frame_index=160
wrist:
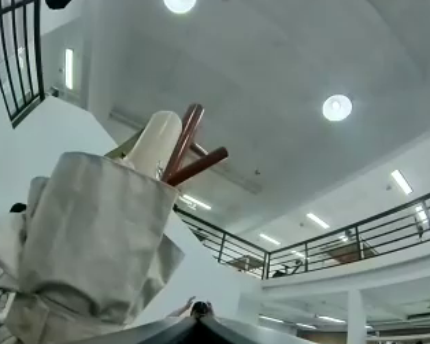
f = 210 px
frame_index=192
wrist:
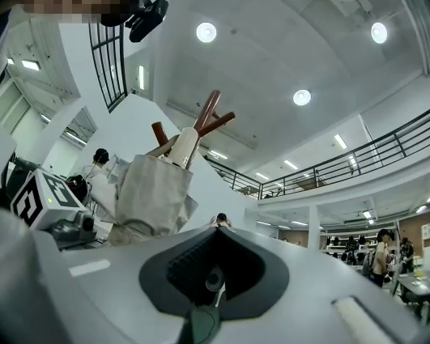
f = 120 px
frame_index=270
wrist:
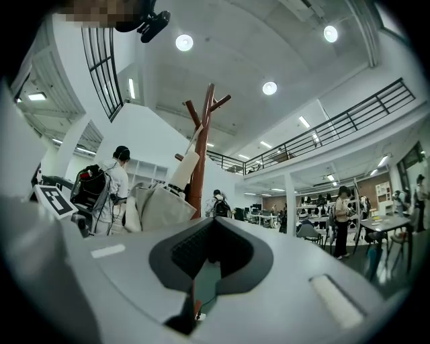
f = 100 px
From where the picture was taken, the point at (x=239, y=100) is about 12.9 feet away.
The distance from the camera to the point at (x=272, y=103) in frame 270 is 12.0 feet.
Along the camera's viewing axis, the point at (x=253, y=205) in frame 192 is 14.9 feet out.
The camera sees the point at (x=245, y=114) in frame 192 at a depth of 14.7 feet.
